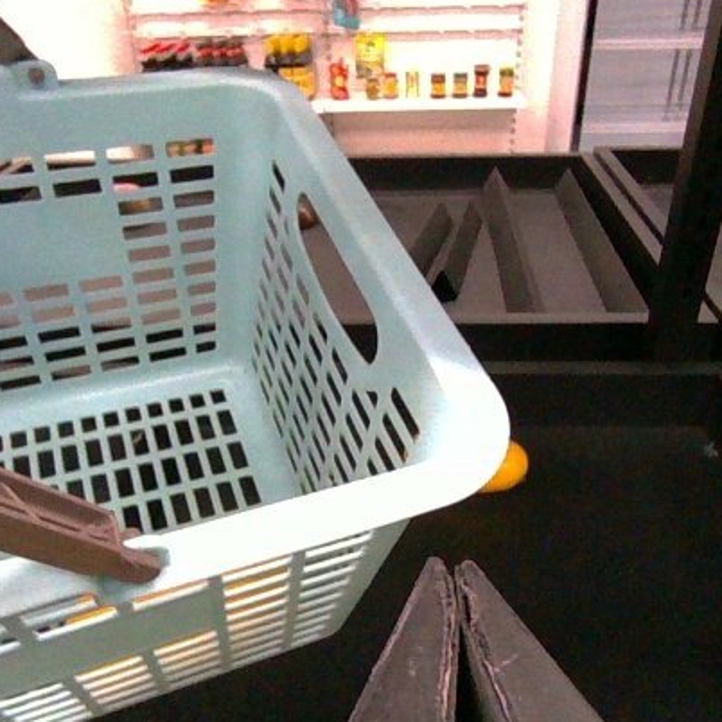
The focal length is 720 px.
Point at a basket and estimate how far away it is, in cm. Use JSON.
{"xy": [70, 286], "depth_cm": 40.9}
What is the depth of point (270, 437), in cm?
44.7
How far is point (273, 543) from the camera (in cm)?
19.0
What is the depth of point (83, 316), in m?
0.424
